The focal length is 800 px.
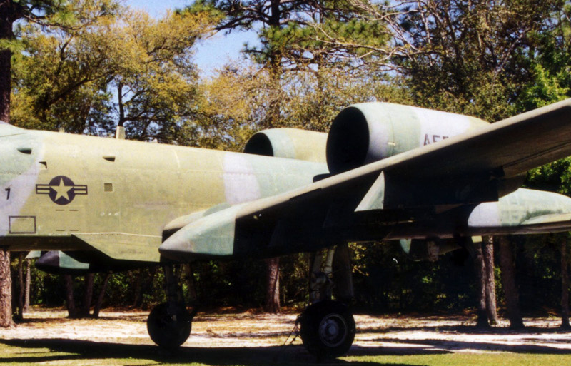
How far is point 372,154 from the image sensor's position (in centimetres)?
1287

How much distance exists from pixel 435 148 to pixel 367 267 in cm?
2665

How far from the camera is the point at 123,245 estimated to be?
43.2 feet

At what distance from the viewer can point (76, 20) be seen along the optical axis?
94.9ft

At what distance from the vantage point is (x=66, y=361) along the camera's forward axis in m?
12.4

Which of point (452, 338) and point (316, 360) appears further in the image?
point (452, 338)

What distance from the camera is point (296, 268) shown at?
3583 centimetres

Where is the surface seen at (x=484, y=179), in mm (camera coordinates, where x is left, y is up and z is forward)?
(-2906, 41, 12200)

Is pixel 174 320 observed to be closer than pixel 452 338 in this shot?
Yes

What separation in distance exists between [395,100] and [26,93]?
46.4 feet

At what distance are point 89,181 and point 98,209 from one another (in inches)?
19.0

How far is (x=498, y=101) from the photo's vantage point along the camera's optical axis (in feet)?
73.4

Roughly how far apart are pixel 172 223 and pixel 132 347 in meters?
3.50

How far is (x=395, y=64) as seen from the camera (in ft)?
86.2

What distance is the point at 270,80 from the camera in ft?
104

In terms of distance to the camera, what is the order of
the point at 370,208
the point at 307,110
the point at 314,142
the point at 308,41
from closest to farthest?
1. the point at 370,208
2. the point at 314,142
3. the point at 307,110
4. the point at 308,41

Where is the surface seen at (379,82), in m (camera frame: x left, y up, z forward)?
(-3.33, 3.61, 29.61)

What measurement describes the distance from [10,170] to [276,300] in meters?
24.1

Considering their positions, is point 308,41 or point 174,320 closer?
point 174,320

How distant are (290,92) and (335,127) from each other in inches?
656

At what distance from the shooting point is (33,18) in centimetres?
2621

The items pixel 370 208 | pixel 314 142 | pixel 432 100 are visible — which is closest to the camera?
pixel 370 208

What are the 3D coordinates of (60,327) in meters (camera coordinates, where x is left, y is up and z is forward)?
(7.10, -4.55, 24.52)
